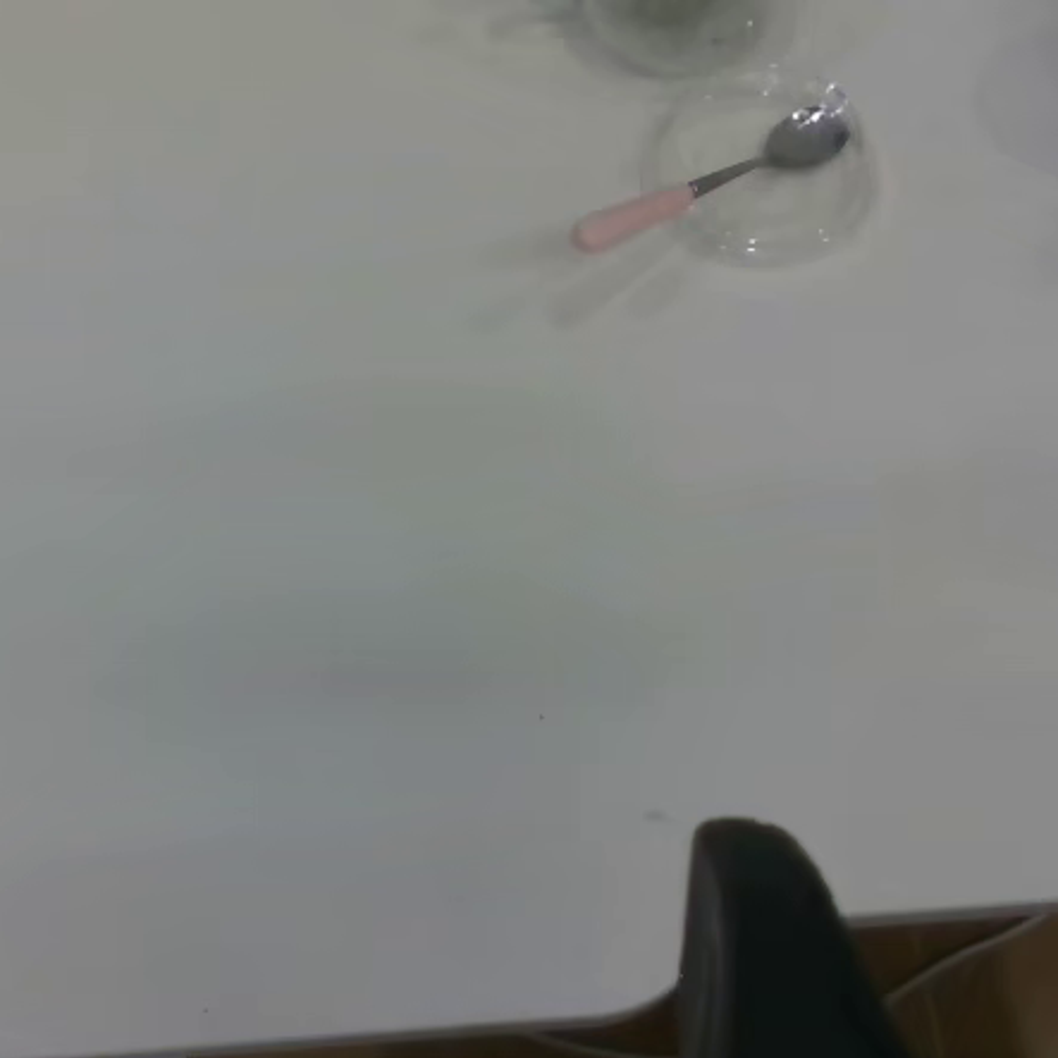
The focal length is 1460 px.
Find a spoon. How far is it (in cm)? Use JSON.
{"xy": [810, 137], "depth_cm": 59.4}
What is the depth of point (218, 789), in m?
0.488
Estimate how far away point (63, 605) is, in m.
0.517
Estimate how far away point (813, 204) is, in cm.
58.1
